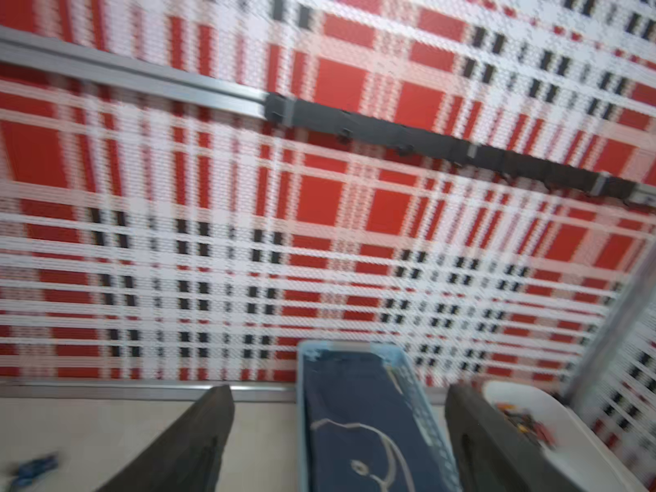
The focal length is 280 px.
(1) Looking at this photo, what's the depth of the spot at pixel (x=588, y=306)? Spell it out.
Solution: Fifty-eight centimetres
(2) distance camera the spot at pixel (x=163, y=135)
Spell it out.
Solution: Thirty-seven centimetres
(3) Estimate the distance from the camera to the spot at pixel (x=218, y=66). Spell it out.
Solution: Thirty-four centimetres
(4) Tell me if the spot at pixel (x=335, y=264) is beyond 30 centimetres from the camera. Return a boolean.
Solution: True
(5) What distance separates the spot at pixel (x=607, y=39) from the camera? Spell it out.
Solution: Thirty-seven centimetres
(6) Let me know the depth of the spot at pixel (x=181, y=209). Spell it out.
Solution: Forty-one centimetres
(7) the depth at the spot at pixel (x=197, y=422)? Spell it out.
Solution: Eight centimetres
